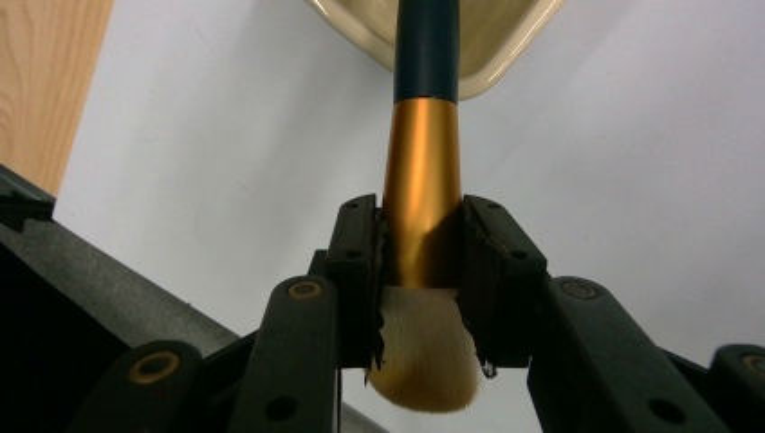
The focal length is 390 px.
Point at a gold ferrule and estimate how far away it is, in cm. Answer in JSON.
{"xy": [421, 193], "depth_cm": 9.8}
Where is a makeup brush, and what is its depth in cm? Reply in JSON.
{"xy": [426, 377], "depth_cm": 9.2}
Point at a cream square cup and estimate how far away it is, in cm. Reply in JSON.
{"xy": [484, 20], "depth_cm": 20.8}
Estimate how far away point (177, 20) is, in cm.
23.6
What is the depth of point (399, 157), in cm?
10.0
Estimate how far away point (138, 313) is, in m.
1.179
